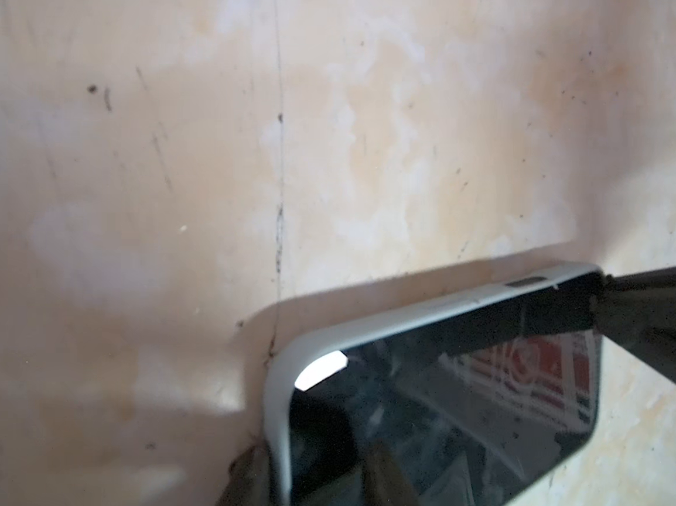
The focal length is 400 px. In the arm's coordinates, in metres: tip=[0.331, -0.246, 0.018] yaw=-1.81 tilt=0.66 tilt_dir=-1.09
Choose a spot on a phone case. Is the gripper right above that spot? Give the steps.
Phone case: at (276, 410)
Where the gripper would land: (313, 469)
Error right in the picture ≈ -0.009 m
Error up in the picture ≈ 0.015 m
Picture right, in the arm's axes = (cos(yaw), sin(yaw)) = (cos(-1.81), sin(-1.81)) = (-0.237, -0.972)
Picture up, in the arm's axes = (-sin(yaw), cos(yaw)) = (0.972, -0.237)
Move = error right × picture right + error up × picture up = -0.009 × (-0.237, -0.972) + 0.015 × (0.972, -0.237) = (0.017, 0.005) m
Goal = tip + move = (0.331, -0.246) + (0.017, 0.005) = (0.348, -0.241) m
Length of the move = √(0.017² + 0.005²) = 0.018 m
Lined up (within 0.02 m)? 0.018 < 0.02, so yes
